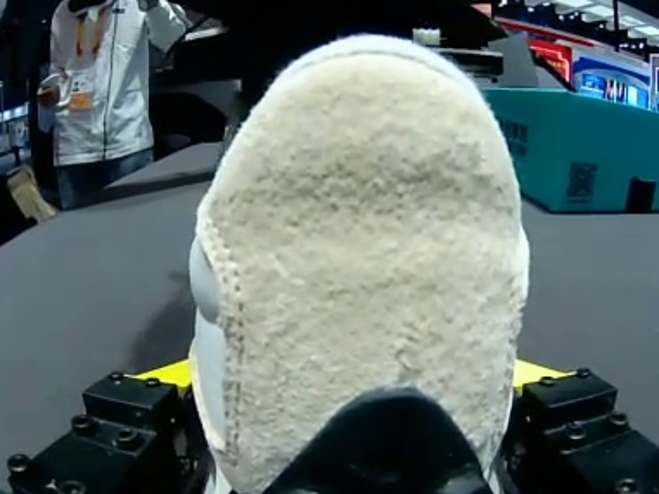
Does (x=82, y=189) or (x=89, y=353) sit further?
(x=82, y=189)

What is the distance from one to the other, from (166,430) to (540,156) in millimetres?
448

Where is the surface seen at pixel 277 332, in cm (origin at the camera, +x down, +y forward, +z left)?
(1.4, 6.1, 0.9)

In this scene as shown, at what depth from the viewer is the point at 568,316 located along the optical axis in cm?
18.6

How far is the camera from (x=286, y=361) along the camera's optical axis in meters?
0.060

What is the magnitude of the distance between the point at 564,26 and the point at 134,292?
7.198 metres

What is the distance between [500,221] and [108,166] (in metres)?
1.231

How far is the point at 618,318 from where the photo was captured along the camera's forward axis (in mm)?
175

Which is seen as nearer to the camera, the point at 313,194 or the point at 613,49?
the point at 313,194

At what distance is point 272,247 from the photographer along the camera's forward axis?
61 millimetres

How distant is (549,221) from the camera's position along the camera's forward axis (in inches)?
13.45

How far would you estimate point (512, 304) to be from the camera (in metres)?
0.062

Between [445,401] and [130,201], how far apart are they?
0.474 m

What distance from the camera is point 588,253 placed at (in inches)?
10.43

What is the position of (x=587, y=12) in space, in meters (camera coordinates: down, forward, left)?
(-4.173, 4.359, -4.608)

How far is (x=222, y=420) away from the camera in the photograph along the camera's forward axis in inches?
2.52

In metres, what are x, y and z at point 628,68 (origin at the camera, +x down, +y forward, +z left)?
(-3.052, 4.214, -5.193)

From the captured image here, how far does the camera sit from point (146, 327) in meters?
0.190

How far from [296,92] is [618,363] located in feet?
0.650

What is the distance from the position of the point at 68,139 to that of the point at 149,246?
3.170 feet

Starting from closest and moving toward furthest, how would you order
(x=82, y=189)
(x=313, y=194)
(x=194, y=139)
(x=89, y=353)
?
(x=313, y=194) → (x=89, y=353) → (x=82, y=189) → (x=194, y=139)

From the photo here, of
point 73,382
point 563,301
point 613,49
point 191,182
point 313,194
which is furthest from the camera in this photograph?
point 613,49

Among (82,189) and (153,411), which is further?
(82,189)
